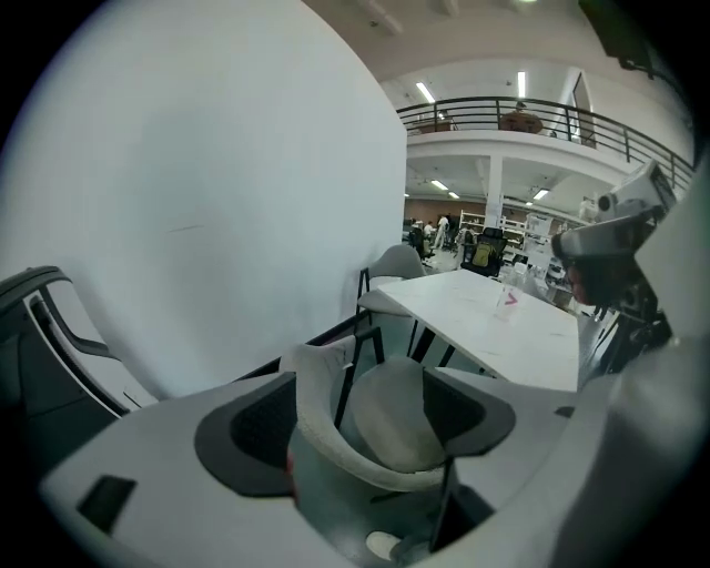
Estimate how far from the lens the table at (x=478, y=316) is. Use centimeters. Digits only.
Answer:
46.9
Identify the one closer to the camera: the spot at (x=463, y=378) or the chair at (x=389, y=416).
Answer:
spot at (x=463, y=378)
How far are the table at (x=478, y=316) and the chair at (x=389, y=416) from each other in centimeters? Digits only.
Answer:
44.9
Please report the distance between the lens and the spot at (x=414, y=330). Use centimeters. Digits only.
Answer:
113.3
